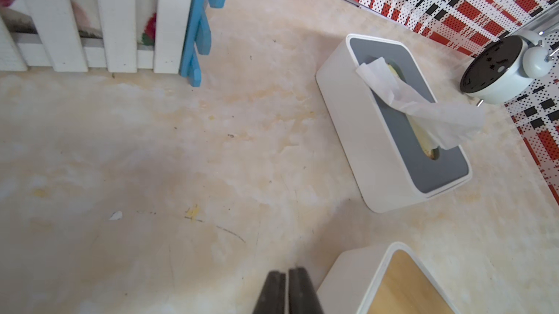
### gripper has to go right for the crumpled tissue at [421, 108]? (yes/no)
Yes.

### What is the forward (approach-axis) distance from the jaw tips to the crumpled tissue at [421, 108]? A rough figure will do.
16 cm.

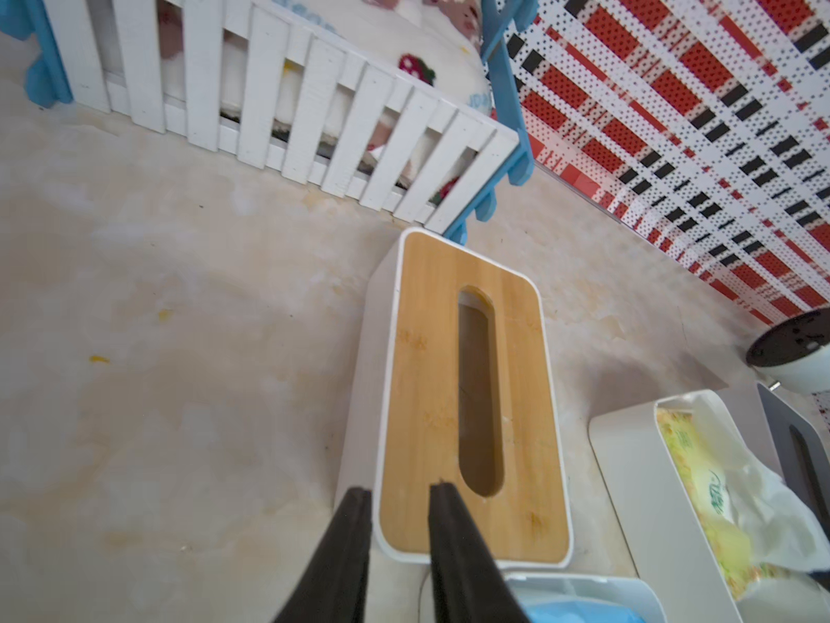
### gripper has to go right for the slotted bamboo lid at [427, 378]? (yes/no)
Yes.

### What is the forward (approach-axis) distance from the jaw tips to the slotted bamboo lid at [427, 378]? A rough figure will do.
9 cm.

